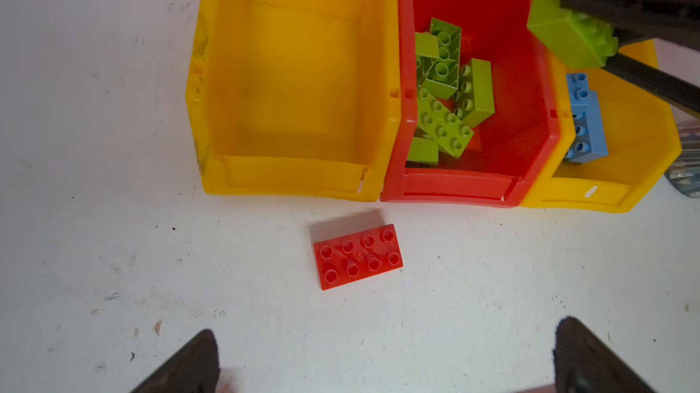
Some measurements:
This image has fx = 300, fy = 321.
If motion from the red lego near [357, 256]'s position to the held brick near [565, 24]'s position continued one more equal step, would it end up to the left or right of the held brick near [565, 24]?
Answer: right
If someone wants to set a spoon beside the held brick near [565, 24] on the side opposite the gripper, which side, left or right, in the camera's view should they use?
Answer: right
